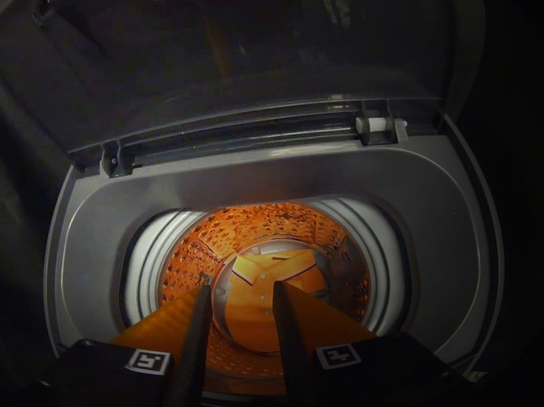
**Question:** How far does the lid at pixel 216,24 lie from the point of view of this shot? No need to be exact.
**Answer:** 0.12 m

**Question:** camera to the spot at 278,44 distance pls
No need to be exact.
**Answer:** 0.14 m

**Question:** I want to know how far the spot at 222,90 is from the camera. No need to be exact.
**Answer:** 0.18 m

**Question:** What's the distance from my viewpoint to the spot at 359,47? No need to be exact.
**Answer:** 0.14 m

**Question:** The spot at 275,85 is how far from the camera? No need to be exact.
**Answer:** 0.17 m

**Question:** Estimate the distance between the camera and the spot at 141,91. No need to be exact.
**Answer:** 0.17 m

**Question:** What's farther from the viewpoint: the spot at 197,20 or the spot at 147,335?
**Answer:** The spot at 197,20

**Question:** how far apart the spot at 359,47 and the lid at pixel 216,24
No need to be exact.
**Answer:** 0.11 m

